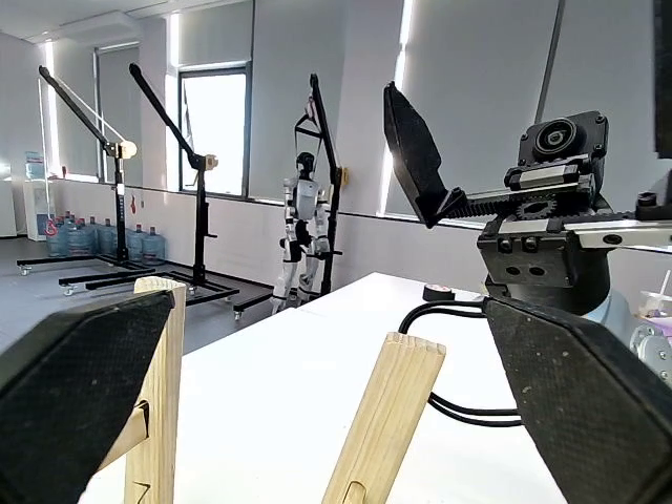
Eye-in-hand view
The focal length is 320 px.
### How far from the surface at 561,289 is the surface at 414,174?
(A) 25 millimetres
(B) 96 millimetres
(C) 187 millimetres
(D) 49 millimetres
(B) 96 millimetres

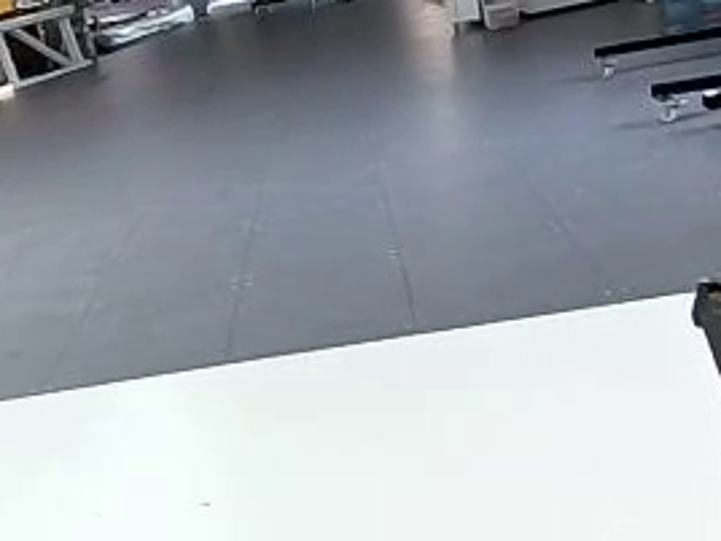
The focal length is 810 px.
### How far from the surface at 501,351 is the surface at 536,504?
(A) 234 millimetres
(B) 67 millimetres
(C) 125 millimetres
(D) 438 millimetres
(C) 125 millimetres

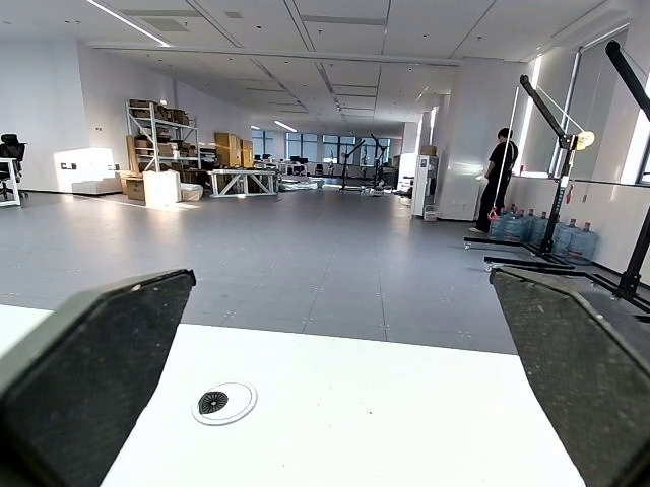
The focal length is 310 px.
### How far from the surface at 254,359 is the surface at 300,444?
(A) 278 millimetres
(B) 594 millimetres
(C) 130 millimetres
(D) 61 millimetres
(C) 130 millimetres

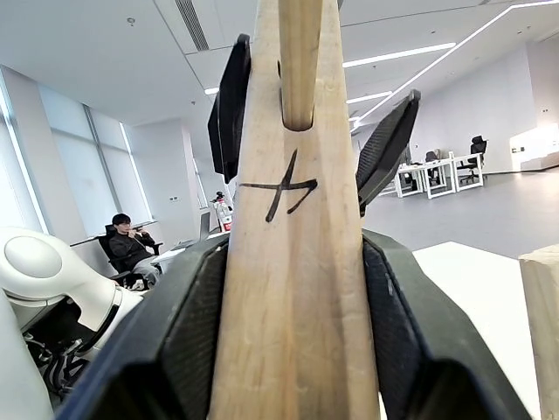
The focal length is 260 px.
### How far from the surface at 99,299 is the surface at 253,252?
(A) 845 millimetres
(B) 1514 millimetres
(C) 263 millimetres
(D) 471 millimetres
(C) 263 millimetres

